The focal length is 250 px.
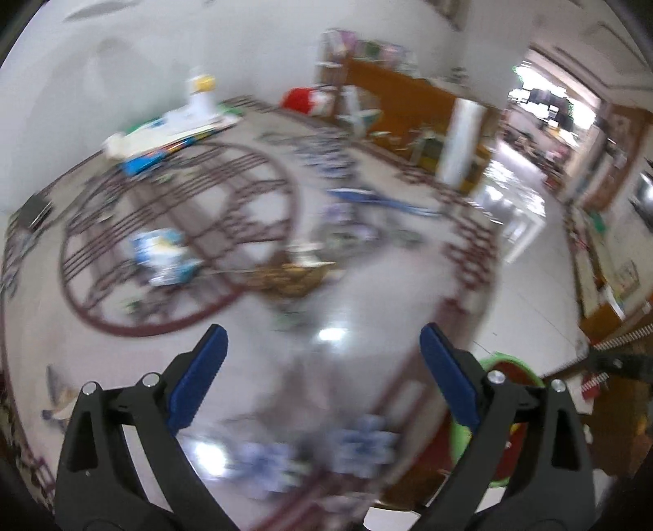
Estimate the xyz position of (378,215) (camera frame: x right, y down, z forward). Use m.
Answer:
(0.083, -0.064, 0.383)

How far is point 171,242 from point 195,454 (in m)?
0.239

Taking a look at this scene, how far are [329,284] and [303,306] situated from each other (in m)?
0.043

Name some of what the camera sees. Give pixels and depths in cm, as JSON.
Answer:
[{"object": "blurred desk", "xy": [367, 286], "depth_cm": 29.4}]

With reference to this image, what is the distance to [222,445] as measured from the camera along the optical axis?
0.160 metres

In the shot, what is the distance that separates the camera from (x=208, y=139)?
483mm

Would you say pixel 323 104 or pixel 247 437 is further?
pixel 323 104

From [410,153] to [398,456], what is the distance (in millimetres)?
596

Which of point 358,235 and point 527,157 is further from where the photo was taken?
point 527,157

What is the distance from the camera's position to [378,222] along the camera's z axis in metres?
0.370

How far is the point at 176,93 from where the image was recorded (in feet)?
1.795

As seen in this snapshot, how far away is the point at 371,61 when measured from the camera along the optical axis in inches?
37.43

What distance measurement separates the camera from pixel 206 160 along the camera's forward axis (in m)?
0.425

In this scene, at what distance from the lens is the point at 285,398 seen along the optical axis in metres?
0.200

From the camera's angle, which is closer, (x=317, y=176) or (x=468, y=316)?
(x=468, y=316)

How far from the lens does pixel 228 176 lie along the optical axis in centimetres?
39.7

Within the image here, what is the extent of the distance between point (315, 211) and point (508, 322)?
4.758 ft

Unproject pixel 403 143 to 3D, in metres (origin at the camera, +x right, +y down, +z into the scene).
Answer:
(0.193, -0.276, 0.550)
